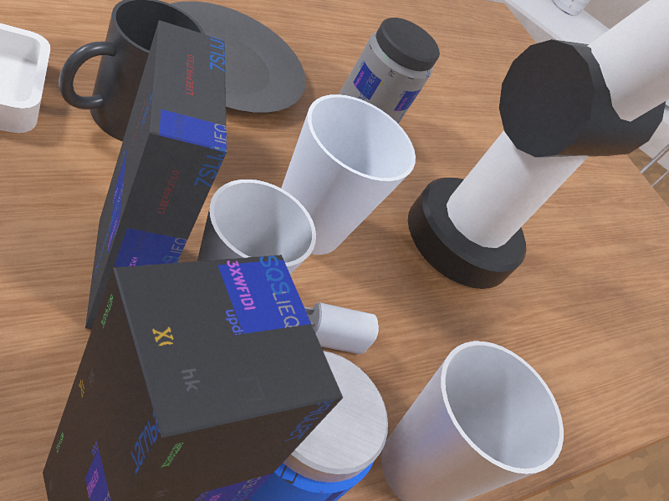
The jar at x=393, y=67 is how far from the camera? The jar at x=393, y=67 has a depth from the camera of 0.660 m.
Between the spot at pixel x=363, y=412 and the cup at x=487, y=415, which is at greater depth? Of the pair the spot at pixel x=363, y=412 and the cup at x=487, y=415, the one farther out is the cup at x=487, y=415.
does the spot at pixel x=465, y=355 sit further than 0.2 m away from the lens Yes
